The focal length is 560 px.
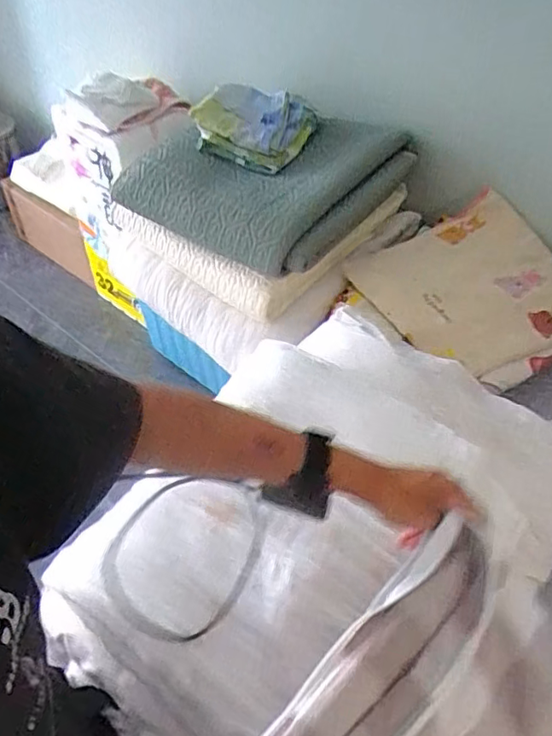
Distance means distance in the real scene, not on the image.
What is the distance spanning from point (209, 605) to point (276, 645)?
86mm

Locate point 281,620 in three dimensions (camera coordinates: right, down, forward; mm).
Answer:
(6, 279, 619)

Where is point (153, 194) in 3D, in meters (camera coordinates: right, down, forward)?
(-0.262, -0.373, 1.205)

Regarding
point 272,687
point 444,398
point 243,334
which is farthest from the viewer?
point 243,334

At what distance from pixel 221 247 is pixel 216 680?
2.665 feet

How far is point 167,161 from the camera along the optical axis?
122.8 cm

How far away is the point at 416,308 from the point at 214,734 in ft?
2.695

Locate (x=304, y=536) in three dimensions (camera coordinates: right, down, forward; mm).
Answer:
(34, 202, 672)

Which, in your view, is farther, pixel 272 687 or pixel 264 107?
pixel 264 107

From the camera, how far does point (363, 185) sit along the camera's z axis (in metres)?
1.193

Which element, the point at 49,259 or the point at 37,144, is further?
the point at 49,259

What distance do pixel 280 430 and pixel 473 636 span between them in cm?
23.1

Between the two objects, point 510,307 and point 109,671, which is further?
point 510,307

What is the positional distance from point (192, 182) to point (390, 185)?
439 mm

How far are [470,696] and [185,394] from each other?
1.179ft

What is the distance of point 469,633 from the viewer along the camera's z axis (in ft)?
1.505

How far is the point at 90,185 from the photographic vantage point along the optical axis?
1.653 metres

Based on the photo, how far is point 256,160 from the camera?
1203mm

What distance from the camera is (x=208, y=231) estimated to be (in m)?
1.149

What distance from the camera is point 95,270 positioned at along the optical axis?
2.001 m

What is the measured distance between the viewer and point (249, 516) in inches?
27.31

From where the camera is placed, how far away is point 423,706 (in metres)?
0.432

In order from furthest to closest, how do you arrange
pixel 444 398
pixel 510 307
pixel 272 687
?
1. pixel 510 307
2. pixel 444 398
3. pixel 272 687
